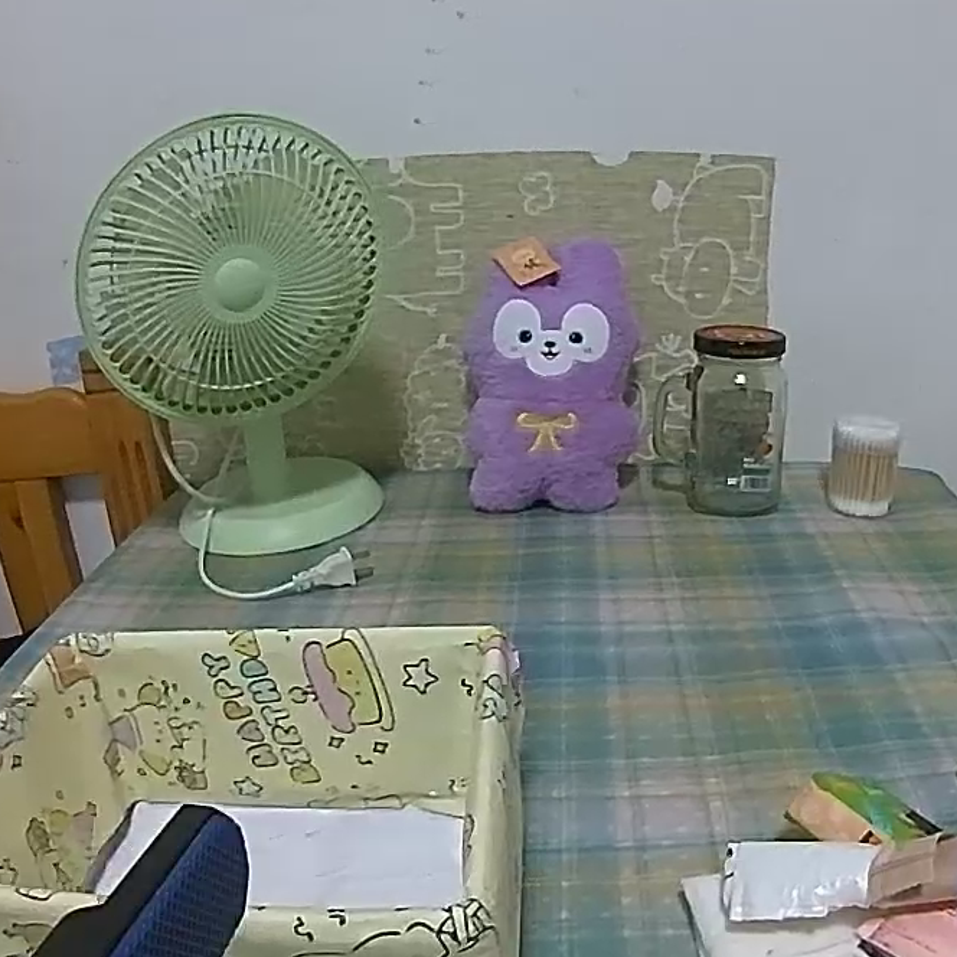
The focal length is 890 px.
Operator: Suppose a robot drags the green desk fan at <228, 254> a little to the right. Relative to the image, is that away from the centre or toward the centre?
(A) toward the centre (B) away from the centre
Robot: A
Operator: If a laser pointer's dot moved from the purple plush at <548, 350> to the green desk fan at <228, 254> on a screen displaying this picture, would it travel right or left?
(A) left (B) right
Robot: A
